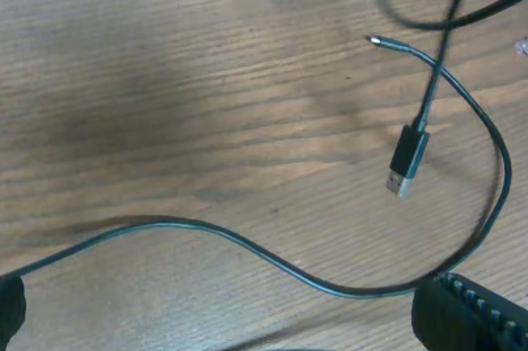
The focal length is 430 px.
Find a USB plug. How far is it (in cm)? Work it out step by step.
Location: (412, 142)
Opposite edges: (394, 193), (417, 130)
Apparent size = √((417 - 394)² + (193 - 130)²) = 67 px
True size ≈ 5.1 cm
Distance = focal length × true size / apparent size = 430 × 5.1 / 67 = 32.7 cm
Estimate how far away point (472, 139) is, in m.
0.331
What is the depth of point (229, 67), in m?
0.319
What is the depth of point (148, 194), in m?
0.279
